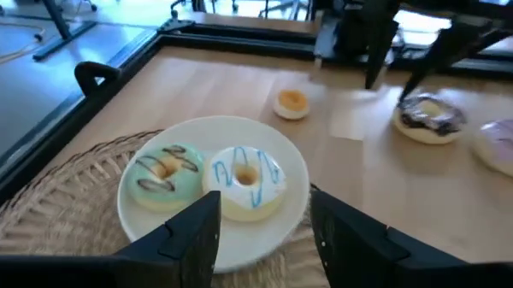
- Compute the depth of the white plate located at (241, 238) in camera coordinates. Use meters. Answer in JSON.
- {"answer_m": 0.260}
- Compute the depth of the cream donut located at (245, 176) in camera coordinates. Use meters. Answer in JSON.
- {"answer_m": 0.274}
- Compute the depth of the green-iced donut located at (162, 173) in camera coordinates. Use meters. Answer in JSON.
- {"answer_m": 0.292}
